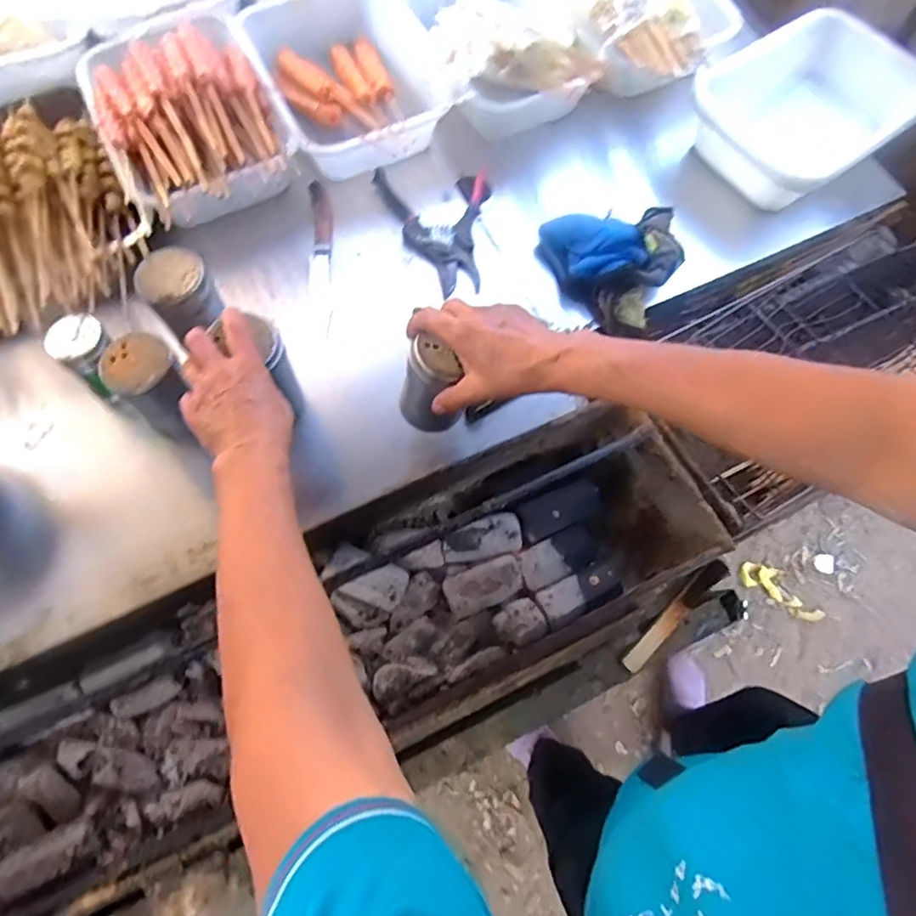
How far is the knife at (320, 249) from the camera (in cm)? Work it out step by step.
Opposite edges: (320, 182), (321, 336)
Physical size parallel to the image plane: about 18.6 cm
Size in pixels = sqrt((321 - 320)^2 + (336 - 182)^2) = 154 px
Focal length: about 600 px
Distance = focal length * physical size / size in pixels = 600 * 18.6 / 154 = 72.5 cm
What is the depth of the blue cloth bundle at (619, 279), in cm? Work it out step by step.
Opposite edges: (536, 253), (684, 253)
Physical size parallel to the image plane: about 17.8 cm
Size in pixels = 684 - 536 = 148 px
Distance = focal length * physical size / size in pixels = 600 * 17.8 / 148 = 72.2 cm
